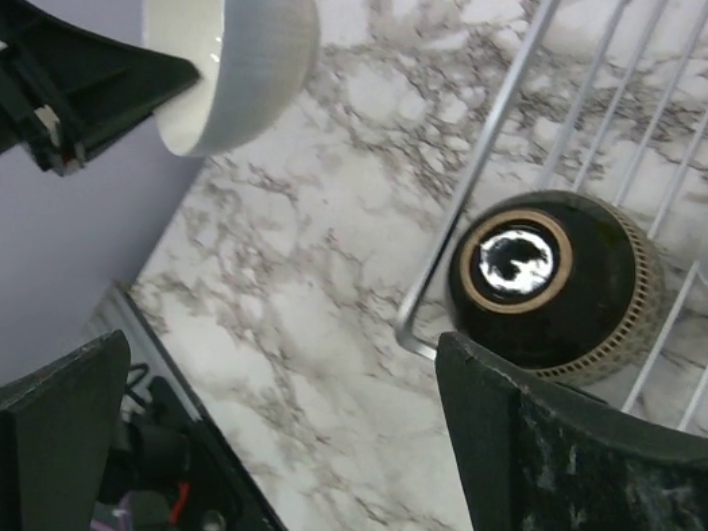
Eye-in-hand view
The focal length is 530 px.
Teleop check — nudging the hand 30 centimeters forward, would it still be short of the white bowl at column 233, row 11? Reply YES or NO.
NO
sideways move needed to align with the white bowl at column 233, row 11?
left: 1.9 centimeters
